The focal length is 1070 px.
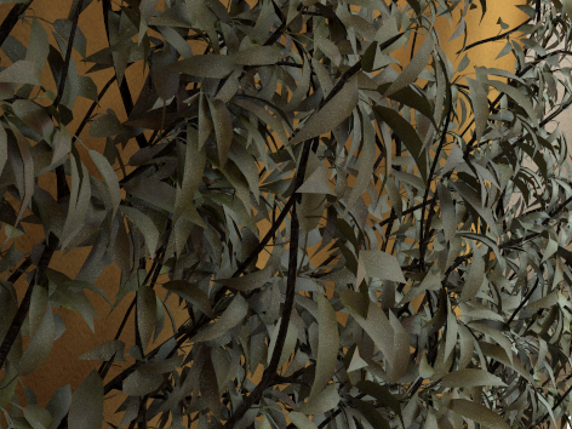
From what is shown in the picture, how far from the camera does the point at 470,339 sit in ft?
3.97

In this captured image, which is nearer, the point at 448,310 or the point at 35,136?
the point at 35,136

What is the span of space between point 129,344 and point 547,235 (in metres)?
0.61

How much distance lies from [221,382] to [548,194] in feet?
4.20

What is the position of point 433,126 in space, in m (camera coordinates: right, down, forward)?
(0.12, -0.07, 0.85)

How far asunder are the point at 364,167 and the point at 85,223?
10.1 inches

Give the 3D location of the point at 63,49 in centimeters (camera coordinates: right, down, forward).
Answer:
(-19, -14, 92)

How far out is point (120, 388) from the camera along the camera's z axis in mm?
1230

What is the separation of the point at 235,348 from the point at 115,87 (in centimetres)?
45

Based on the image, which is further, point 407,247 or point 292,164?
point 407,247

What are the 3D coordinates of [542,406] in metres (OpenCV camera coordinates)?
(0.55, 0.41, 2.32)

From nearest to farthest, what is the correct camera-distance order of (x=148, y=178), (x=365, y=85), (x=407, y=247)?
1. (x=148, y=178)
2. (x=365, y=85)
3. (x=407, y=247)

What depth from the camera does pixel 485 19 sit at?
102 inches

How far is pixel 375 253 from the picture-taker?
0.90m

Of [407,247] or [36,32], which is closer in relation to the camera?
[36,32]

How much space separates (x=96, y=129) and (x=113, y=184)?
0.08m

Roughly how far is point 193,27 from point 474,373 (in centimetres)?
45

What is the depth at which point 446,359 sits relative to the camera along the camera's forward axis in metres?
1.18

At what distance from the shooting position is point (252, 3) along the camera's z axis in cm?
166

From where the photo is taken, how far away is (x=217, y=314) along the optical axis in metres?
1.12

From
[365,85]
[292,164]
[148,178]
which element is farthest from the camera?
[292,164]

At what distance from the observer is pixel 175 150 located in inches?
41.4

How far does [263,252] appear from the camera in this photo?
5.94ft
